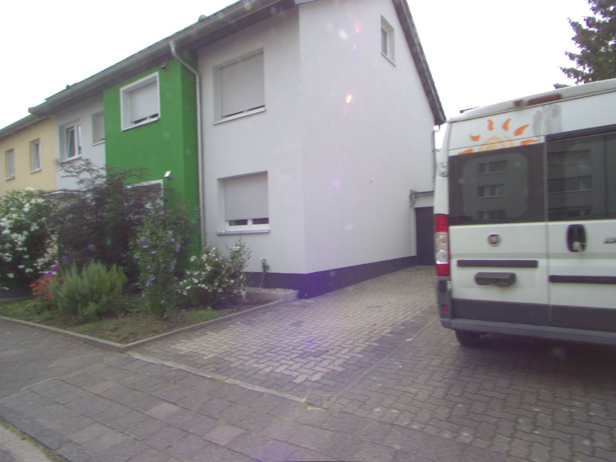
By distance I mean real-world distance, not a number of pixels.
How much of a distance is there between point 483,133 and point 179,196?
7655mm

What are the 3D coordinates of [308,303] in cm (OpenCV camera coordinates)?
(2, 140, 755)

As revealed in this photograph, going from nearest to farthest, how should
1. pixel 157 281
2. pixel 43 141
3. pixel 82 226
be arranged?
pixel 157 281, pixel 82 226, pixel 43 141

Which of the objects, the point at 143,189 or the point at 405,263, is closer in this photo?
the point at 143,189

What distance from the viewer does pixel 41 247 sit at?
8.79 meters

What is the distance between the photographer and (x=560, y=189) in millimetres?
3170

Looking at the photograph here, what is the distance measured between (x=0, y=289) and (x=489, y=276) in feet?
31.8

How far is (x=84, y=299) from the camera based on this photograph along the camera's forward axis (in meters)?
6.63

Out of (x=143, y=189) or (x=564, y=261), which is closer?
(x=564, y=261)

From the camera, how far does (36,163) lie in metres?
15.9

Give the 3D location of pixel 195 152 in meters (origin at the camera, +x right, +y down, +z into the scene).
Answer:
(-2.83, -1.90, 9.66)

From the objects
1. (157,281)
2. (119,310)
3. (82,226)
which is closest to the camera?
(157,281)

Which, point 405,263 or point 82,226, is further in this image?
point 405,263

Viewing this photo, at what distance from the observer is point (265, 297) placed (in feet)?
25.9

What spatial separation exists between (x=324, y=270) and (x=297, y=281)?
2.68 ft

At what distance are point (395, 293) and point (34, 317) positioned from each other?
7.09 metres

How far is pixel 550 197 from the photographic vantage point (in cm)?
321

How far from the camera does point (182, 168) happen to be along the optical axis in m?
9.42

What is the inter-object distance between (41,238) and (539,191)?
10.1 metres

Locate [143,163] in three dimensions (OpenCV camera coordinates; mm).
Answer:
(-4417, -1736, 10374)

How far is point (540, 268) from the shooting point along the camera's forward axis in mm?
3203

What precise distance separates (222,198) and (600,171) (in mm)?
7990

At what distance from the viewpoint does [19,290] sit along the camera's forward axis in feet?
29.1
